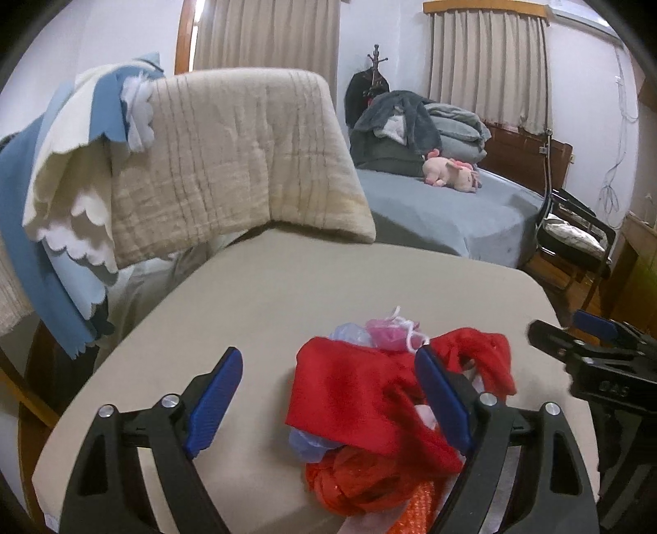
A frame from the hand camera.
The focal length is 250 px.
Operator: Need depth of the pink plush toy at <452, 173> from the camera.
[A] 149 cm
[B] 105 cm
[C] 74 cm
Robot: [B] 105 cm
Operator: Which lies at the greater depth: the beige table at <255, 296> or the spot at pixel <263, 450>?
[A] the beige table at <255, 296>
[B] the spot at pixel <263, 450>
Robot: [A] the beige table at <255, 296>
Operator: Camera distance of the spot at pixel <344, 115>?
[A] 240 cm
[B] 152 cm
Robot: [A] 240 cm
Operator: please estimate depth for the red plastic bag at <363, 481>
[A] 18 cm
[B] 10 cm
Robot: [B] 10 cm
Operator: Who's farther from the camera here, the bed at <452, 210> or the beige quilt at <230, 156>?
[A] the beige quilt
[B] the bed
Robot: [B] the bed
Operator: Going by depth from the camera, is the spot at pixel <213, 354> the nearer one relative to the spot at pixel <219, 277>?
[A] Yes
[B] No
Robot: [A] Yes
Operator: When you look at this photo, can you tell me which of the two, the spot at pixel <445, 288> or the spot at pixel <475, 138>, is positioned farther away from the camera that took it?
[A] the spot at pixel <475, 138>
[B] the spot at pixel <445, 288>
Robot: [A] the spot at pixel <475, 138>
